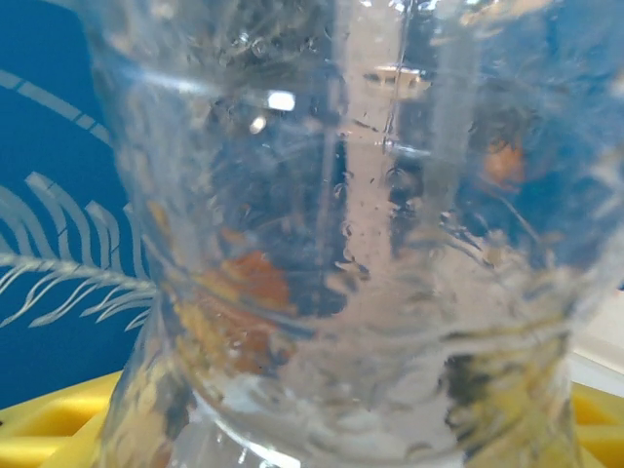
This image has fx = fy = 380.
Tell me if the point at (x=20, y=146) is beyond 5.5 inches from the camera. Yes.
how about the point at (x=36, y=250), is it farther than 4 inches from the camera Yes.
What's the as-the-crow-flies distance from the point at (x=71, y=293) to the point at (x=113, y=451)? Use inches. Close to 8.3 inches.
